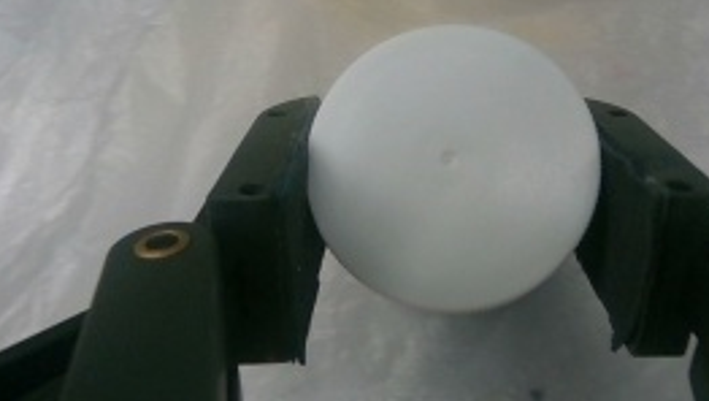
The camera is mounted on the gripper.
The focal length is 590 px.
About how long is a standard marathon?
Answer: About 42 kilometres
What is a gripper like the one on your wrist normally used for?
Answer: Grasping and holding objects
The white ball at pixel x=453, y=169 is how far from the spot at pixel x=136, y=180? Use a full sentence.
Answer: The estimated distance from the white ball at pixel x=453, y=169 to the spot at pixel x=136, y=180 is 12.9 cm.
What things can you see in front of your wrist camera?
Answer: A round white object, dark gripper jaws, a pale wrinkled surface
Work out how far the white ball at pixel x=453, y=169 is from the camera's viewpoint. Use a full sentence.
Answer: From the viewpoint of this photo, the white ball at pixel x=453, y=169 is 8.1 cm away.
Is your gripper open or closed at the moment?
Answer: It is partly open, with its jaws closed around an object.
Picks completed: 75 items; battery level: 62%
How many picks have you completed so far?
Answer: 75 items
